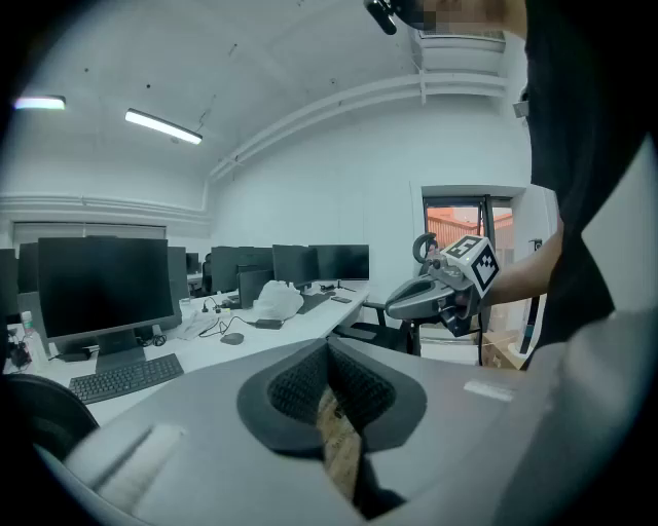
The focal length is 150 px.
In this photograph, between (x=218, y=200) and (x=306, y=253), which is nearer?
(x=306, y=253)

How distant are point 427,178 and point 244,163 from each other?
3.201 m

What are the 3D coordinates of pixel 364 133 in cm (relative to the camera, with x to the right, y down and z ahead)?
(43.8, -159.0, 154.4)

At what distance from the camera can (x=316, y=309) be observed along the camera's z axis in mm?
1013

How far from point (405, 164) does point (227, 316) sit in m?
2.033

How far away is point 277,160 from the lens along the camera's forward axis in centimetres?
220.6

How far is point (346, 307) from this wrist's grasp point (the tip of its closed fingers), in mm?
989

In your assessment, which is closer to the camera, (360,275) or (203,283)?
(360,275)

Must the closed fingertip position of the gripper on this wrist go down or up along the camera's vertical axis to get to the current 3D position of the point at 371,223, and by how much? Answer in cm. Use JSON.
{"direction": "up", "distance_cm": 46.5}

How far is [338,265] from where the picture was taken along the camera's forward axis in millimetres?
1533

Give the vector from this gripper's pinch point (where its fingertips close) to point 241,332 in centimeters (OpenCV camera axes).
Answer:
(-42.9, 28.4, 54.2)

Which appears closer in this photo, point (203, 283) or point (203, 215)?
point (203, 283)

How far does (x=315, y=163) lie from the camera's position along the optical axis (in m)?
1.869

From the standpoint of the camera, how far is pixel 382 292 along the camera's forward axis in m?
1.521

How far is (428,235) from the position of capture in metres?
0.746

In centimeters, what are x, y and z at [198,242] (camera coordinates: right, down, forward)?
(-299.8, -45.5, 295.8)

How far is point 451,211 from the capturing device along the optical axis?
4.435 feet

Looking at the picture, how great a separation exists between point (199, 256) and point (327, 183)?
3.296 meters

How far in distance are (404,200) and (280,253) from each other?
4.192 ft

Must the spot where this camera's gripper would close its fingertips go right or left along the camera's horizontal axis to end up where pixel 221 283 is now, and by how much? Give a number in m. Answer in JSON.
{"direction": "left", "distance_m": 0.798}

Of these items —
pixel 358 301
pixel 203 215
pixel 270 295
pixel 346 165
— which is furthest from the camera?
pixel 203 215

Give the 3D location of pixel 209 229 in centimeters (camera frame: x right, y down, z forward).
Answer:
(-285.6, -79.2, 313.2)

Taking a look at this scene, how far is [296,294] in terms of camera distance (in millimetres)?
934

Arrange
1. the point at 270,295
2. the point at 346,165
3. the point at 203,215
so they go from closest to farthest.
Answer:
1. the point at 270,295
2. the point at 346,165
3. the point at 203,215

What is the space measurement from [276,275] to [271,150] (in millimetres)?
2491

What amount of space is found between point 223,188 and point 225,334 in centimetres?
377.0

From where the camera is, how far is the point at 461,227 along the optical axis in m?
1.324
